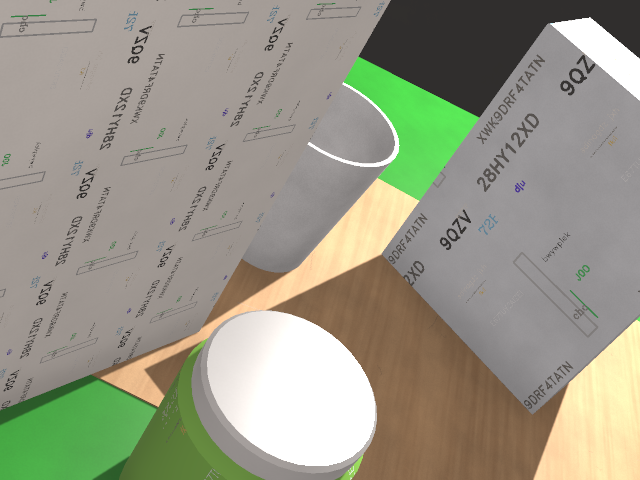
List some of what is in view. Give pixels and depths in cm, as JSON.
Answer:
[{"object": "jar", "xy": [260, 407], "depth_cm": 34.8}]

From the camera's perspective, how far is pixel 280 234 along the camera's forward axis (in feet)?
1.808

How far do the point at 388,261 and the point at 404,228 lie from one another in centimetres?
3.2

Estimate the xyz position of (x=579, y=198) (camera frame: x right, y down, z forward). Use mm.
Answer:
(161, -26, 536)

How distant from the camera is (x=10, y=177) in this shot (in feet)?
0.970

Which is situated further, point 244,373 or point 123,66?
point 244,373

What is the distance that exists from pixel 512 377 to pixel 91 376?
0.293 m

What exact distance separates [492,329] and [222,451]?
11.95 inches

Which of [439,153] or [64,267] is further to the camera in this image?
[439,153]

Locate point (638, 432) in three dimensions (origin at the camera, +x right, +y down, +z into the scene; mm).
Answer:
(236, 143, 639)

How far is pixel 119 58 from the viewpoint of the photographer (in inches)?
11.27

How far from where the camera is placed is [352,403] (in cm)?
37.3

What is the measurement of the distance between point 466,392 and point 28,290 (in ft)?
1.073

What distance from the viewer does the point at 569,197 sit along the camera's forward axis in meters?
0.540

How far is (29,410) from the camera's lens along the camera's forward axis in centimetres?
43.1

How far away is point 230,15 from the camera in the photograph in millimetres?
308

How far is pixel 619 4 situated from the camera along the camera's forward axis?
102.0 centimetres
